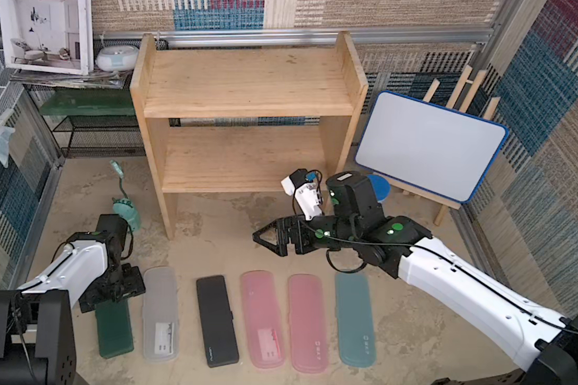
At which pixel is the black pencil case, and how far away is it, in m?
(219, 330), 0.864 m
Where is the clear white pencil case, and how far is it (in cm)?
(160, 317), 89.4 cm
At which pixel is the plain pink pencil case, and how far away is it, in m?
(307, 311), 0.910 m
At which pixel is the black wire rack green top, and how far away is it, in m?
(82, 120), 1.165 m
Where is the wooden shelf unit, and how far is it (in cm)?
(211, 119), 119.1 cm
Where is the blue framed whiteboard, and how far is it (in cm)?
(400, 127), 96.9 cm
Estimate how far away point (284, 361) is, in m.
0.843
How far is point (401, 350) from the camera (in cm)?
85.4
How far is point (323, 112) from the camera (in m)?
0.705
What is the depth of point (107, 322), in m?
0.873
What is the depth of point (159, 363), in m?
0.843
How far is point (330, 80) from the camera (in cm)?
76.0
